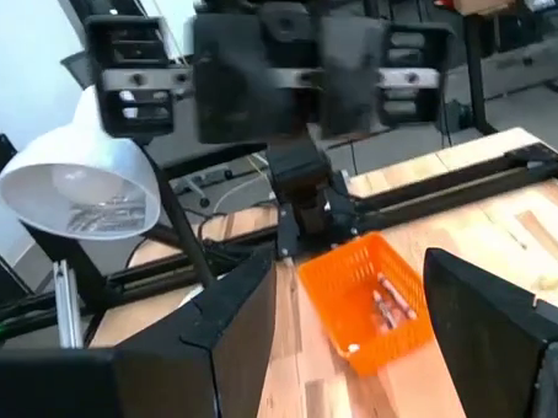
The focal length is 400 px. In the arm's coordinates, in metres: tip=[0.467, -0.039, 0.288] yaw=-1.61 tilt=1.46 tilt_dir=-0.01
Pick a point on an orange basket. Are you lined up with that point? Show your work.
Orange basket: at (339, 280)
Going straight down, the gripper lands: below the image
Gap right in the image ≈ -0.056 m
Gap up in the image ≈ 0.316 m
Image right, in the arm's axes = (cos(yaw), sin(yaw)) = (cos(-1.61), sin(-1.61)) = (-0.039, -0.999)
Image up, in the arm's axes = (-sin(yaw), cos(yaw)) = (0.999, -0.039)
Move = gap right × image right + gap up × image up = -0.056 × (-0.039, -0.999) + 0.316 × (0.999, -0.039) = (0.318, 0.044) m
New position = tip + move = (0.467, -0.039) + (0.318, 0.044) = (0.785, 0.005) m
Length of the move = √(0.318² + 0.044²) = 0.321 m
Lined up (within 0.02 m)? 0.321 ≥ 0.02, so no
